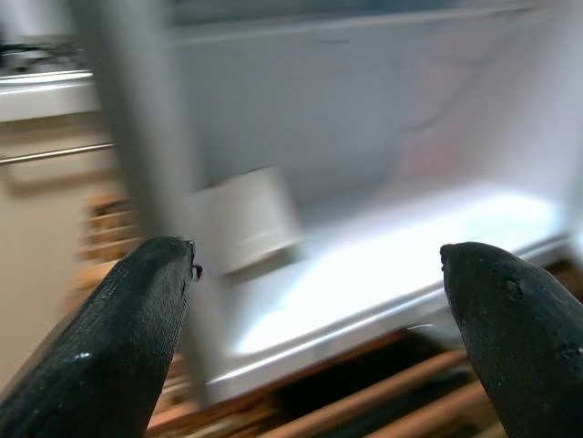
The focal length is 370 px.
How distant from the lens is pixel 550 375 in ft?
0.21

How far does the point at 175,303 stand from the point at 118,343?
2.4 centimetres

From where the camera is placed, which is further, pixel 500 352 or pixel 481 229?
pixel 481 229

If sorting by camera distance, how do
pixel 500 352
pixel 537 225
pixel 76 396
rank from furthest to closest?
pixel 537 225 > pixel 500 352 > pixel 76 396

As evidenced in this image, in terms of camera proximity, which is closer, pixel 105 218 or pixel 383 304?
pixel 383 304

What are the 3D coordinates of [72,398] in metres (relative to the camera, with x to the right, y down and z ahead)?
(-0.032, 0.026, 0.053)

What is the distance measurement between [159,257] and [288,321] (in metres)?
0.23

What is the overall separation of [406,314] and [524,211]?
231mm

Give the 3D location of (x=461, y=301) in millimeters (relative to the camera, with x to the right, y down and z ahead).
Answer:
(42, 21, 90)

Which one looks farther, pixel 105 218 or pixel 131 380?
pixel 105 218

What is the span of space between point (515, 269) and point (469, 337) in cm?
2.4

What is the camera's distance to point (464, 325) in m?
0.09

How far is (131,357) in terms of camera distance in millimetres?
65

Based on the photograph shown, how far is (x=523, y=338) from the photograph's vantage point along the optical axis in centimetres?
7.0

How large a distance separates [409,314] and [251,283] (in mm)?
138

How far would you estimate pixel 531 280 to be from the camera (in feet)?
0.23

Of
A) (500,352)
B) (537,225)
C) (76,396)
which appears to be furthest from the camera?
(537,225)

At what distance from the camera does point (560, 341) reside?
62 millimetres

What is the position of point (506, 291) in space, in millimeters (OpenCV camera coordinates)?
(43, 15, 73)

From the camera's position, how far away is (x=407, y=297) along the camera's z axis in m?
0.32

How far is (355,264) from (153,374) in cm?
30.2

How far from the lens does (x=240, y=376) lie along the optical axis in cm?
28.0

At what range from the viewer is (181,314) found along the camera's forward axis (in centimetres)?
9.2
